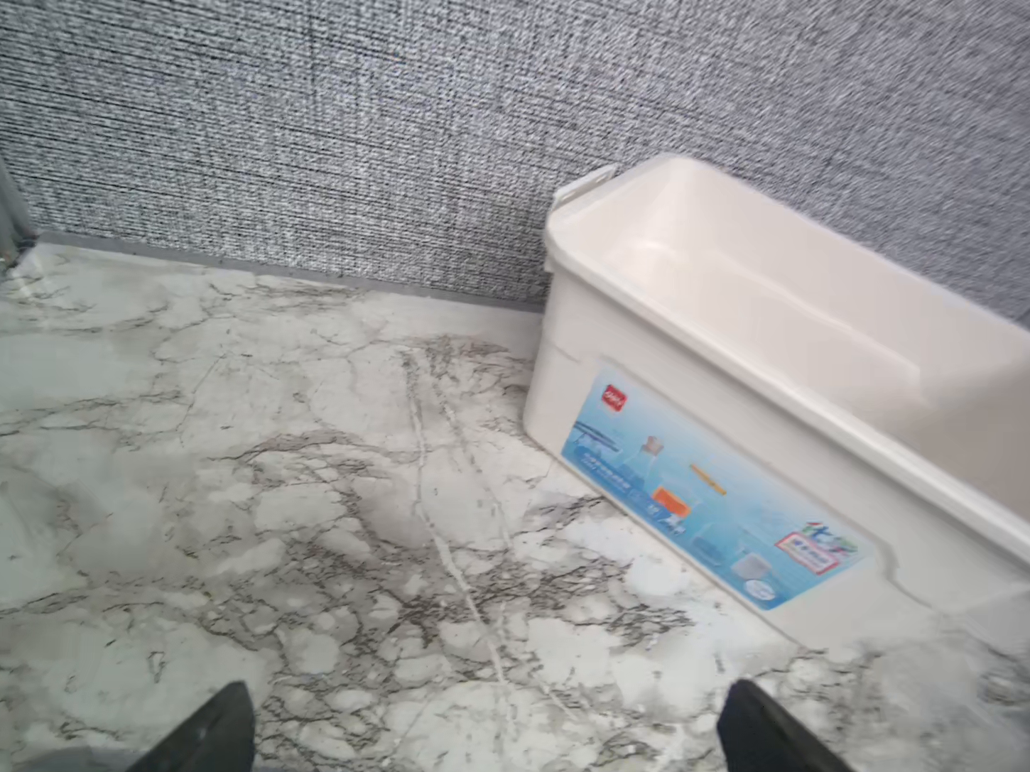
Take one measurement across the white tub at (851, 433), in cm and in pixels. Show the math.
Real span: about 26.3 cm
Edge pixels: (743, 601), (912, 274)
Apparent span = sqrt((912 - 743)^2 + (601 - 274)^2) = 368 px
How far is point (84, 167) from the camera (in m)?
0.437
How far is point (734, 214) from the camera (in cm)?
40.2
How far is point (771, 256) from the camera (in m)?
0.401
